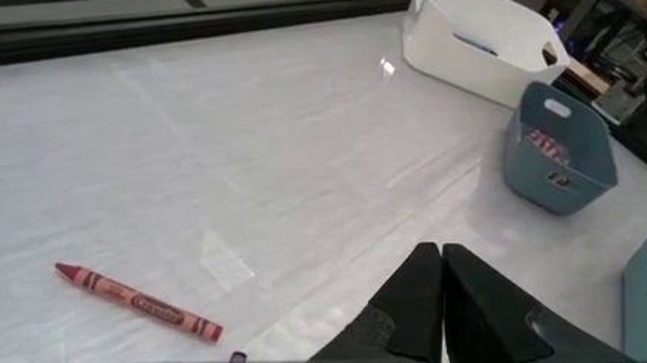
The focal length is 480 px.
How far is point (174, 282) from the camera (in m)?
0.282
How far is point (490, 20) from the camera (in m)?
0.711
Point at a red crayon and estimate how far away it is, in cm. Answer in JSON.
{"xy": [89, 280], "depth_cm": 25.7}
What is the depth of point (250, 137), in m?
0.393
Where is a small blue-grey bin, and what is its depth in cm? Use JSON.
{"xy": [558, 185], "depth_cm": 48.1}
